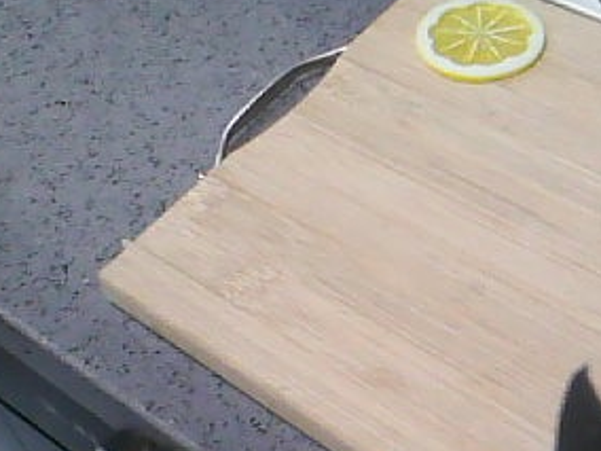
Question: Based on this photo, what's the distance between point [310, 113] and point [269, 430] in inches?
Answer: roughly 5.8in

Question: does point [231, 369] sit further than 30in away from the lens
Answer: no

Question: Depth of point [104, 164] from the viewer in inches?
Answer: roughly 18.4in

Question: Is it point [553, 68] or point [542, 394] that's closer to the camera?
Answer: point [542, 394]

